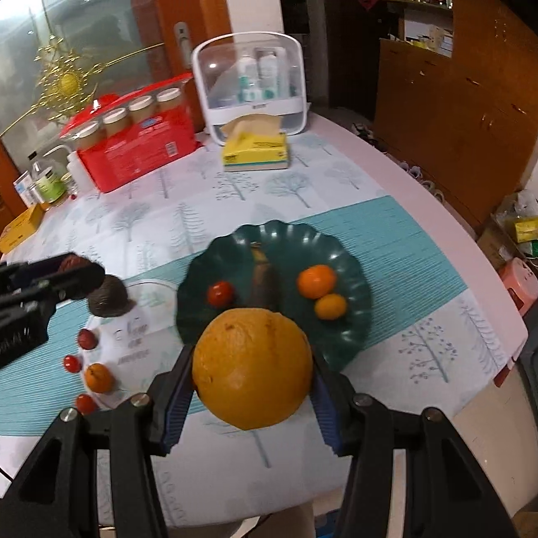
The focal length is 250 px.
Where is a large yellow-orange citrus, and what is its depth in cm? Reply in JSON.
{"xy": [253, 366], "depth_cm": 8.3}
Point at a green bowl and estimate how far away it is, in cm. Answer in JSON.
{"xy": [294, 247], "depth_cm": 34.5}
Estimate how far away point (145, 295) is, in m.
0.35
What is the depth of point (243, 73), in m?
0.47
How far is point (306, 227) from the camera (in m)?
0.34
